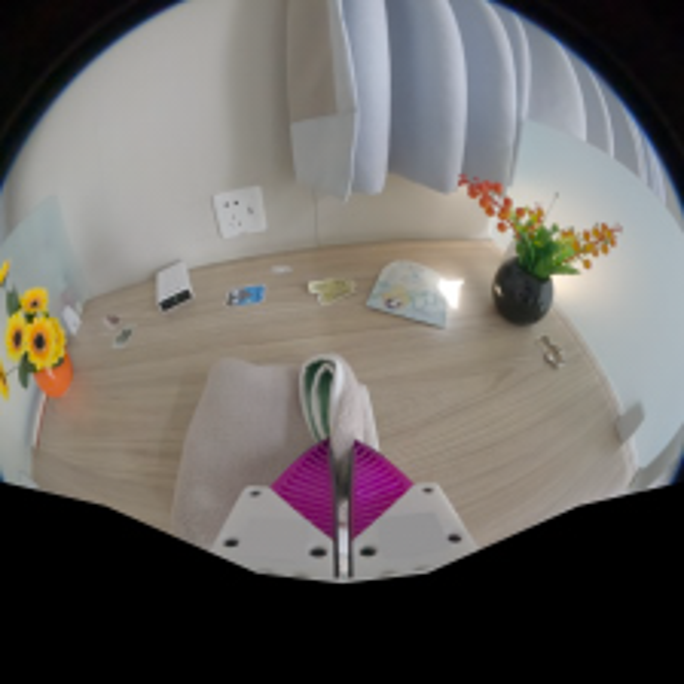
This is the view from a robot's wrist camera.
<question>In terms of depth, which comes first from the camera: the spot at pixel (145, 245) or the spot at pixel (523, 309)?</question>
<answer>The spot at pixel (523, 309) is nearer.</answer>
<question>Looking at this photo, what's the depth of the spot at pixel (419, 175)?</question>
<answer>About 320 millimetres from the camera.</answer>
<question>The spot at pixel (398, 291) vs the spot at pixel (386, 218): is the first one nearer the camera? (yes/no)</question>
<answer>yes</answer>
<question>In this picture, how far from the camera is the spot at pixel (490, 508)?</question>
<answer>About 184 millimetres from the camera.</answer>
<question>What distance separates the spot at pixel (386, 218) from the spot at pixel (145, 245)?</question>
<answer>The distance is about 485 millimetres.</answer>
